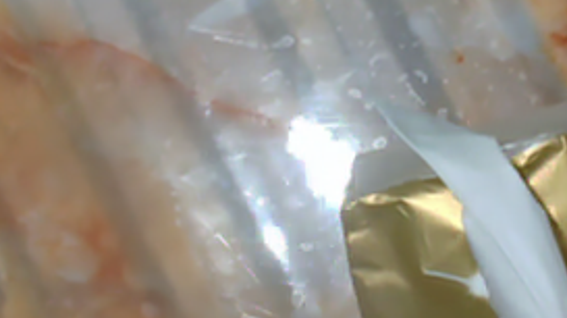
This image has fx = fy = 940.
**How far does the camera sit from point 337,138 (cm)?**
38.0 centimetres from the camera.

**depth from camera for point 125,65
I need it in cm.**
I'd say 39.9 centimetres.

**Using depth, how far is point 472,104 from point 273,292 (cm)?**
approx 11.0 centimetres

**Check: point 374,17 nearer than 20 centimetres to camera?**
Nope.

